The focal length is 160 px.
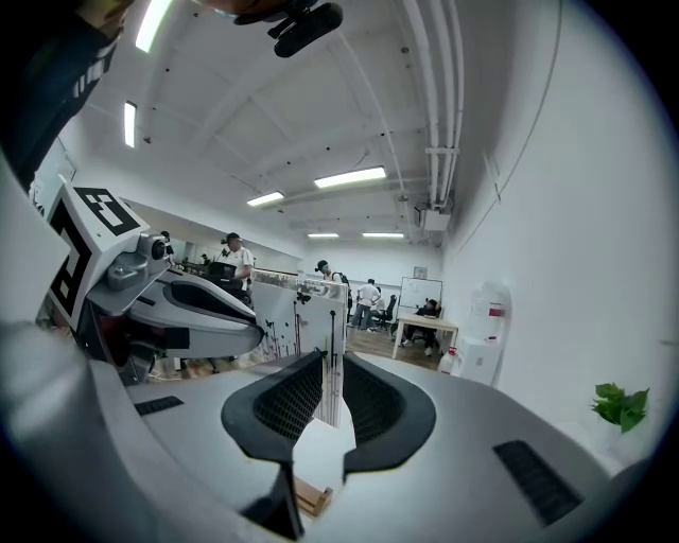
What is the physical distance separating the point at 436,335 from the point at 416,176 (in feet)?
11.187

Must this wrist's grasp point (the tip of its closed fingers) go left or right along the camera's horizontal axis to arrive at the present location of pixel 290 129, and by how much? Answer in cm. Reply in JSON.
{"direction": "left", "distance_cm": 77.8}

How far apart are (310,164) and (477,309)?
3423 mm

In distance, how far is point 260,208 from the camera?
4437 millimetres

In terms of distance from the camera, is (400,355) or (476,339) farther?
(400,355)

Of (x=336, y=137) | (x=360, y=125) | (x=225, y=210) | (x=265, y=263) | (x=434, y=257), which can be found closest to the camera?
(x=360, y=125)

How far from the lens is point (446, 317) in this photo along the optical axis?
290.8 centimetres

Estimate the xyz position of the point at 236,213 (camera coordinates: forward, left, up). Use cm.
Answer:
(396.5, 287.5, 162.6)

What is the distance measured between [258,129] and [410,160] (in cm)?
266.4

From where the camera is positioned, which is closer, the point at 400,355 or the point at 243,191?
the point at 400,355

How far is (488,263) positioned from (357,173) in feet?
6.381

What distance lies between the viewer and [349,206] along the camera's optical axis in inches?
152.49

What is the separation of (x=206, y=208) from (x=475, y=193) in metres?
5.429

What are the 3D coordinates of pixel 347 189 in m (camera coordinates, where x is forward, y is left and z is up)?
(3.245, -0.200, 1.766)

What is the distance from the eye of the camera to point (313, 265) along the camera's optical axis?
203.32 inches

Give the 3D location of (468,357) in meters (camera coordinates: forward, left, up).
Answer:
(0.880, -0.926, -0.617)

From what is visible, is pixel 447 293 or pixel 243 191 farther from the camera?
pixel 243 191

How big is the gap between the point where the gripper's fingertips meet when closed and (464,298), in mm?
2636

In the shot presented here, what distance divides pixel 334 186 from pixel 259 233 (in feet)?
9.377

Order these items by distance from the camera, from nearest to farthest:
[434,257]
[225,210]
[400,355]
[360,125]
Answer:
[360,125], [400,355], [225,210], [434,257]

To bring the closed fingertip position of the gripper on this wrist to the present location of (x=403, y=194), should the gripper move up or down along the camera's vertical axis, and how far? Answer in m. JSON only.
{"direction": "up", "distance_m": 1.364}

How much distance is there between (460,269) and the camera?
2.299 meters

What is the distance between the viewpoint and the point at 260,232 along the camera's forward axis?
4.689 metres

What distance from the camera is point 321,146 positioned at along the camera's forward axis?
2.381m

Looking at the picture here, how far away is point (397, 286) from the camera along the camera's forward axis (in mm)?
4712

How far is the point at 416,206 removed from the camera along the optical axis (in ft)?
9.276

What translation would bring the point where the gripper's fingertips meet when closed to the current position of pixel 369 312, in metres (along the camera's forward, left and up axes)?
(3.890, -0.811, -0.994)
